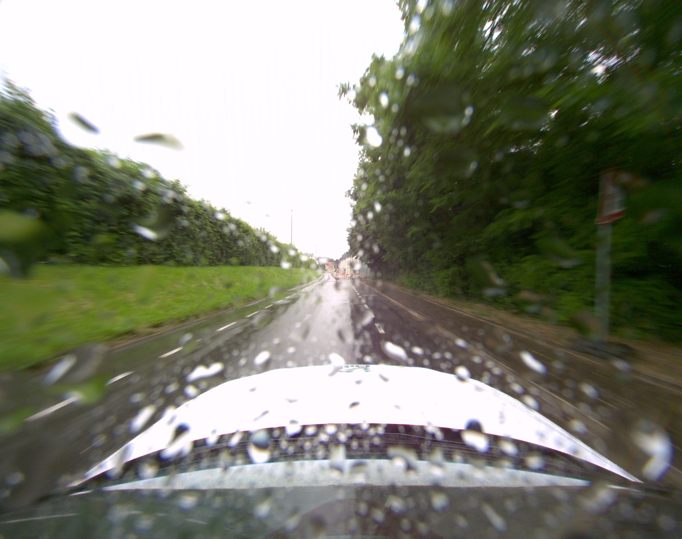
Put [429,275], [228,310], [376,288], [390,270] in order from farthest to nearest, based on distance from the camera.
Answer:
[390,270], [376,288], [429,275], [228,310]

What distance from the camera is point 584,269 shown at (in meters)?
4.96

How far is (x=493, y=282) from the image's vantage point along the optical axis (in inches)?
304

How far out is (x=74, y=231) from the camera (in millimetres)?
7935

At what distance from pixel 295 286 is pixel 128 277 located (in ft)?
55.5

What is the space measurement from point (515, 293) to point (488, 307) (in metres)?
1.29

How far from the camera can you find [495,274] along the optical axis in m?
7.79

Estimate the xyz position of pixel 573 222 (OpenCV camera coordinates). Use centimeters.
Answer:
(455, -90, 511)

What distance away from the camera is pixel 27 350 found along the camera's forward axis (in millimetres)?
3996

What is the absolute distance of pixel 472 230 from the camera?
26.7ft

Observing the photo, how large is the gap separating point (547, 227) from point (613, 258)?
68.4 inches

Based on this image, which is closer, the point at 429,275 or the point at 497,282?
the point at 497,282

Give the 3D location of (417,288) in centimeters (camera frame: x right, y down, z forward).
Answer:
(425, 121, 1508)

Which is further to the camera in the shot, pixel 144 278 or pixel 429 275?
pixel 429 275

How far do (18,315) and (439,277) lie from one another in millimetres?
10797

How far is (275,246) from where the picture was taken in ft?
107

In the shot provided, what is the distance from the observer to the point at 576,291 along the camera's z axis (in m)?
5.23

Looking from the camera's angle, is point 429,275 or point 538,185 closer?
point 538,185

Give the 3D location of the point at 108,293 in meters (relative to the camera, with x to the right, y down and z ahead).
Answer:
(-6.37, 0.67, 6.85)

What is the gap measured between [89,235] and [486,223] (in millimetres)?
14332

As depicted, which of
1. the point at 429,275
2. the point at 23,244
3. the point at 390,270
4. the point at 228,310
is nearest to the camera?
the point at 23,244

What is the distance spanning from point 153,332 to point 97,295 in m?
1.93

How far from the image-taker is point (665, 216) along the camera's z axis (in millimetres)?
3296
